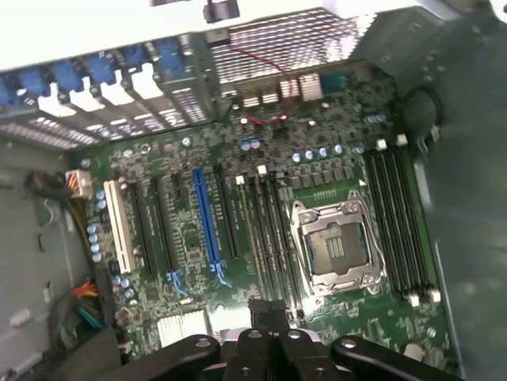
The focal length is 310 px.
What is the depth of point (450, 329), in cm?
29.8
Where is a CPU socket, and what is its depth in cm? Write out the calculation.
Position in the image: (341, 257)
Endpoints: (330, 205), (346, 289)
Apparent span = √((346 - 330)² + (289 - 205)²) = 86 px
Real span ≈ 8.2 cm
Depth = focal length · real span / apparent span = 310 · 8.2 / 86 = 29.6 cm
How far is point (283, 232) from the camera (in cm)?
29.6
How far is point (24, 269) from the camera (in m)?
0.22
